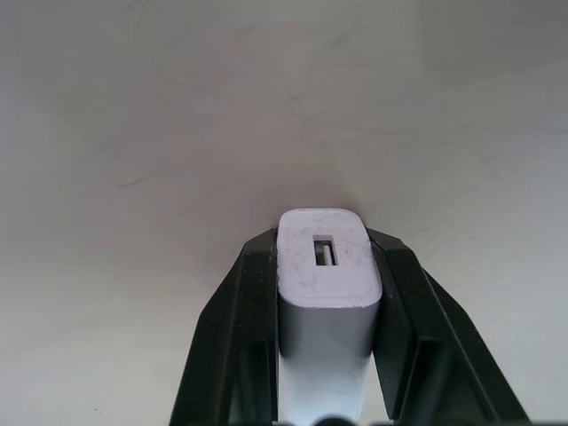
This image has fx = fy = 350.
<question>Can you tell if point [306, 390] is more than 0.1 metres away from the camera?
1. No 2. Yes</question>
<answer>1.</answer>
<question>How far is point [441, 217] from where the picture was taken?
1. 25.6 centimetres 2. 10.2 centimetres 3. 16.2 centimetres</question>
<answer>2.</answer>
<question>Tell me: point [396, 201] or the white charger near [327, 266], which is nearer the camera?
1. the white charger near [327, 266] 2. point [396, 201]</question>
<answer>1.</answer>
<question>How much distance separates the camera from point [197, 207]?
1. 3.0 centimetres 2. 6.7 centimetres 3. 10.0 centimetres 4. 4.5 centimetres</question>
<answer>3.</answer>
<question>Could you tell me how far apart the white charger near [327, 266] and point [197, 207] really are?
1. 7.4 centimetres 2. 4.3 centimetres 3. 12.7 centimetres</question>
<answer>2.</answer>
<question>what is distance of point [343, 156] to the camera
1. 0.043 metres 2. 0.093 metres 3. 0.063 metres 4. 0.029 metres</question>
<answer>2.</answer>
